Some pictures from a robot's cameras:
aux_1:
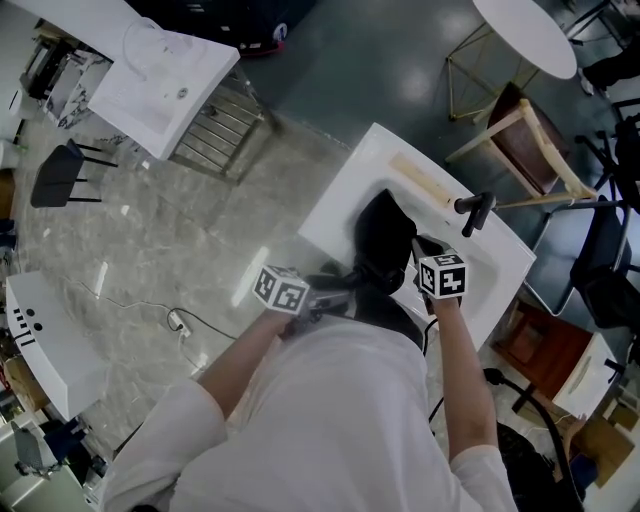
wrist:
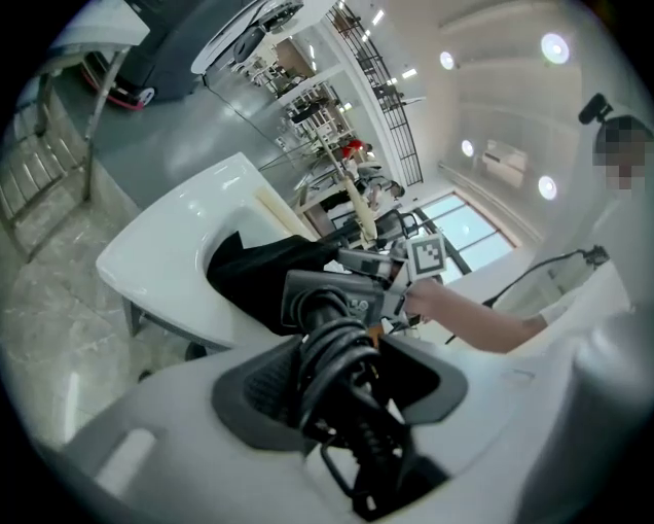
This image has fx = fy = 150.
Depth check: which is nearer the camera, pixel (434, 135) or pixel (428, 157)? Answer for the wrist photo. Pixel (434, 135)
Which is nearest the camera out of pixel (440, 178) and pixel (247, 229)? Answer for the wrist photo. Pixel (247, 229)
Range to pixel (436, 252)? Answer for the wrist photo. 214 mm
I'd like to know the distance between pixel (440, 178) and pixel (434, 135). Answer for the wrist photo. 1834 mm
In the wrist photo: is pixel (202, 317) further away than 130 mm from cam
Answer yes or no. Yes
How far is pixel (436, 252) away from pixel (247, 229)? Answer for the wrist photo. 411 mm
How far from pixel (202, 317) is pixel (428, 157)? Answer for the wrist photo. 7856 mm
